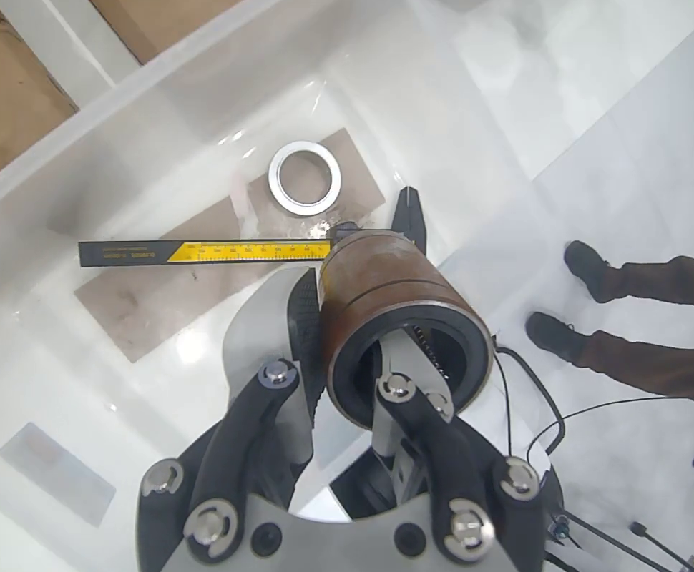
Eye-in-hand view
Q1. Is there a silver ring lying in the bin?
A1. Yes, a silver ring is lying in the bin.

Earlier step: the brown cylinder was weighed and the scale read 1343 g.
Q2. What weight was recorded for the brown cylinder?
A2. The recorded weight was 1343 g.

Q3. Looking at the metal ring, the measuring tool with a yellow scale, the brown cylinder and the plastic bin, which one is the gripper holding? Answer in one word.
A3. Cylinder

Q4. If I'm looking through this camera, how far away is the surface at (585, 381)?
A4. 1266 mm

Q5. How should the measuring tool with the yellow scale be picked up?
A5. Gently, by its flat beam

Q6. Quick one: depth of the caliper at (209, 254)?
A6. 224 mm

